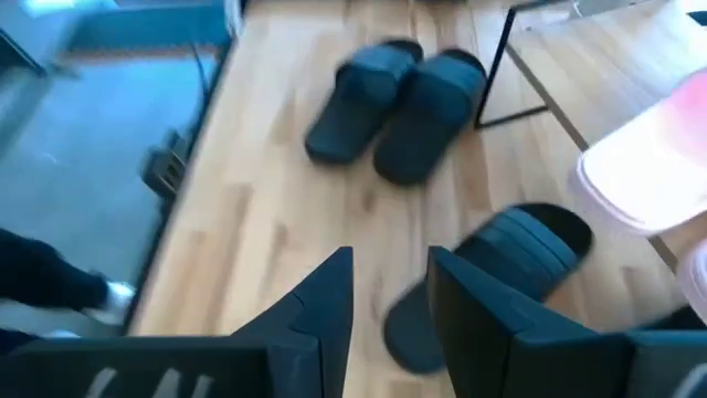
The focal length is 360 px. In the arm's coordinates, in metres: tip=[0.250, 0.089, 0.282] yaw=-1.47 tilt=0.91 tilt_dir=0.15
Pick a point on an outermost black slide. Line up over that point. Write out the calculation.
Outermost black slide: at (528, 247)
Where the gripper would land: (392, 370)
Error right in the picture ≈ 0.138 m
Error up in the picture ≈ 0.102 m
Picture right, in the arm's axes = (cos(yaw), sin(yaw)) = (cos(-1.47), sin(-1.47)) = (0.101, -0.995)
Picture up, in the arm's axes = (-sin(yaw), cos(yaw)) = (0.995, 0.101)
Move = error right · picture right + error up · picture up = 0.138 · (0.101, -0.995) + 0.102 · (0.995, 0.101) = (0.115, -0.127) m
New position = tip + move = (0.250, 0.089) + (0.115, -0.127) = (0.365, -0.038) m
Length of the move = √(0.115² + (-0.127)²) = 0.171 m
Lined up before moving (within 0.02 m)? 0.171 ≥ 0.02, so no
